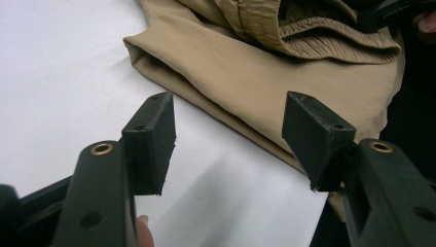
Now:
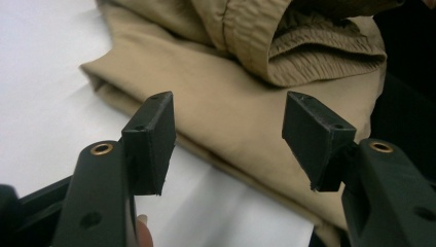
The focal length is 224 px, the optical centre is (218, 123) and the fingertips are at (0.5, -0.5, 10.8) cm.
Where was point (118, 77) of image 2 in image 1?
[158, 49]
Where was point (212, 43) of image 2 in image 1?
[231, 27]
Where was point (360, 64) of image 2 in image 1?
[374, 55]
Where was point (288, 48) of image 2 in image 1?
[304, 30]
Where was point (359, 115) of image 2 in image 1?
[375, 101]
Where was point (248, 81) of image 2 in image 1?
[273, 60]
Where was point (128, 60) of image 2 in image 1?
[164, 37]
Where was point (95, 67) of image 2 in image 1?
[137, 40]
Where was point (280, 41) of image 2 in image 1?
[296, 25]
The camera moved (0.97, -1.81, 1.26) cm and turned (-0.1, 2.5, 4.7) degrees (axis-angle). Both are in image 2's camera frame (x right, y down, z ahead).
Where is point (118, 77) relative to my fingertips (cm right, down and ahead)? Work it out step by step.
Same point in image 1: (158, 49)
Lens distortion: small
With the camera's turn undone = (158, 49) rotated by (0.1, -2.5, -4.7) degrees = (141, 53)
Disparity in y = 53 - 77 = -24 px
Pixels from centre = 53 - 123 = -70 px
Depth = (focal length · move down - pixels from centre · move ahead) / disparity = (224 · (-1.81) - (-70) · 1.26) / (-24) = (-405.44 - (-88.2)) / (-24) = -317.24 / (-24) = 13.2 cm
Right of the camera = (x - centre x) · depth / focal length = (118 - 218) · 13.2 / 224 = -5.9 cm
Down from the camera = (y - centre y) · depth / focal length = (77 - 123) · 13.2 / 224 = -2.7 cm
Offset = (right, down, depth) - fingertips = (-5.9, -2.7, 13.2) - (0.5, -0.5, 10.8) = (-6.4, -2.2, 2.4) cm
If I closed now, would that point be between the fingertips? no
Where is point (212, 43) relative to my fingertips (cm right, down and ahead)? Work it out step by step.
Same point in image 1: (231, 27)
Lens distortion: too large to triangulate
Estimated depth ≈ 20.0 cm
Right of the camera = (x - centre x) · depth / focal length = (212 - 218) · 20.0 / 224 = -0.5 cm
Down from the camera = (y - centre y) · depth / focal length = (43 - 123) · 20.0 / 224 = -7.1 cm
Offset = (right, down, depth) - fingertips = (-0.5, -7.1, 20.0) - (0.5, -0.5, 10.8) = (-1.0, -6.6, 9.2) cm
If I closed now, would that point be between the fingertips? no
